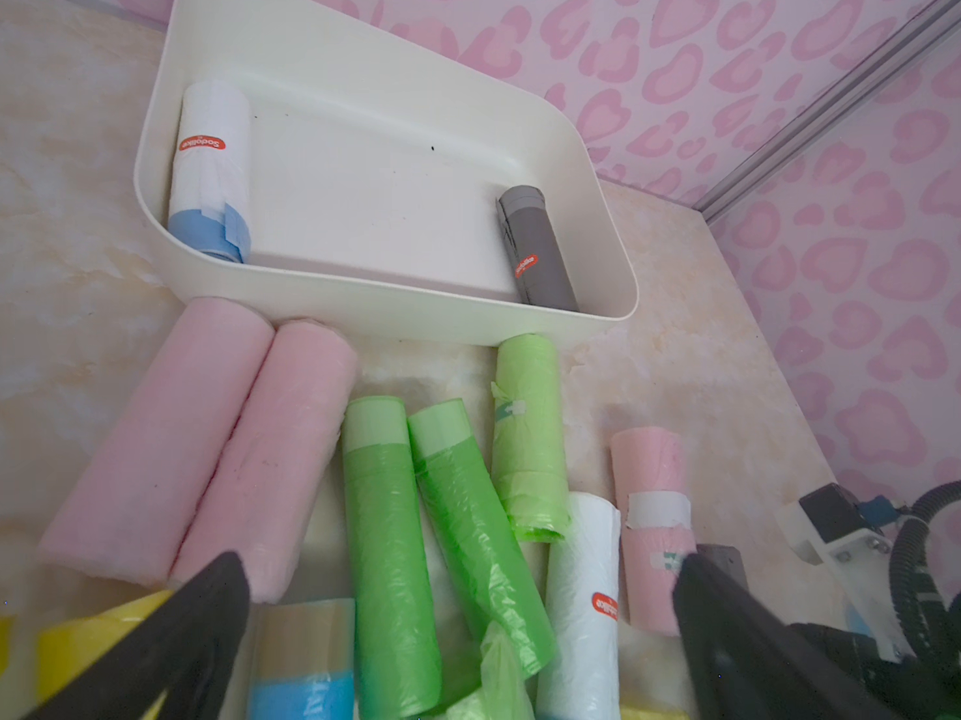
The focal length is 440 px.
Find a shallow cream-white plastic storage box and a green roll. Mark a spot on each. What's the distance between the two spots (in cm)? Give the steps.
Shallow cream-white plastic storage box: pixel (393, 140), depth ≈ 43.2 cm
Green roll: pixel (397, 645), depth ≈ 20.7 cm
Difference across the image ≈ 31.7 cm
Depth difference = 43.2 − 20.7 = 22.5 cm
Total distance = √(difference across the image² + depth difference²) = √(31.7² + 22.5²) = 38.9 cm
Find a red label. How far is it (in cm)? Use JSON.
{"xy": [202, 140], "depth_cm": 27.8}
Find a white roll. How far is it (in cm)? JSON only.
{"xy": [580, 678], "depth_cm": 23.6}
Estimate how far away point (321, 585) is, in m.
0.238
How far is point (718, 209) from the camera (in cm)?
71.6
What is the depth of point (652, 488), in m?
0.313
